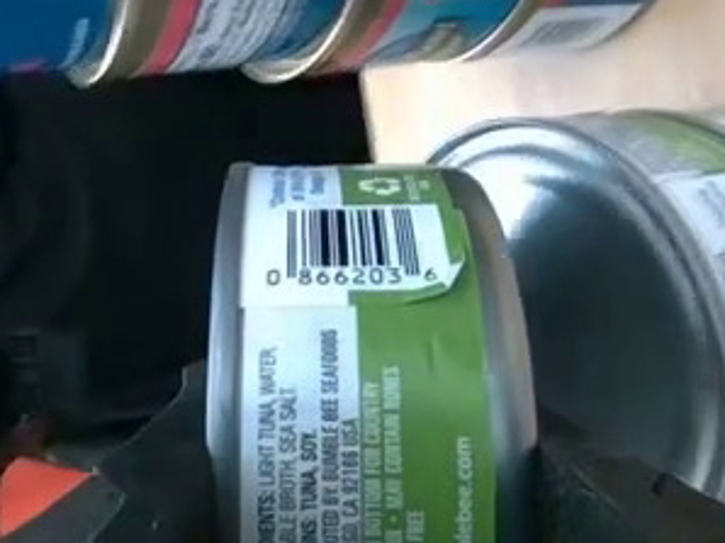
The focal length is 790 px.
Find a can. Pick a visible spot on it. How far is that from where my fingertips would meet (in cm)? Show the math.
Where the fingertips would meet: pixel (354, 405), depth ≈ 10.9 cm
Can: pixel (373, 434), depth ≈ 7.9 cm
Ahead = object depth - fingertip depth = 7.9 - 10.9 = -3.0 cm
Right of the fingertips ≈ -0.1 cm
Down from the fingertips ≈ -0.2 cm
Total distance = √(ahead² + right² + down²) = √((-3.0)² + (-0.1)² + (-0.2)²) = 3.0 cm
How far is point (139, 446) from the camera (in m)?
0.081
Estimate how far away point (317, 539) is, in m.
0.078
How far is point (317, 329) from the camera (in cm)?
8.3
